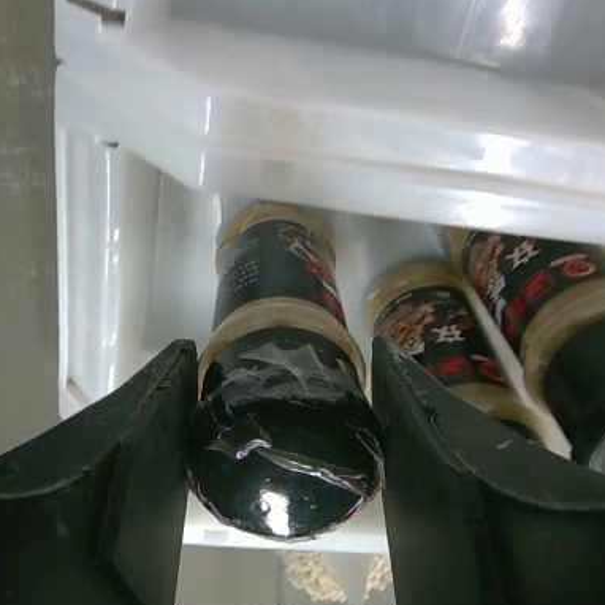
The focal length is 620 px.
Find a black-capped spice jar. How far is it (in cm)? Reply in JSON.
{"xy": [281, 448], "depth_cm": 11.8}
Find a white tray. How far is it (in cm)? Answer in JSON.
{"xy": [399, 149], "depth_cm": 12.3}
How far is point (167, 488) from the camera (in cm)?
10.9
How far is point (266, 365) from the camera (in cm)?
12.5
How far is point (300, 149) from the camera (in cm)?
12.2
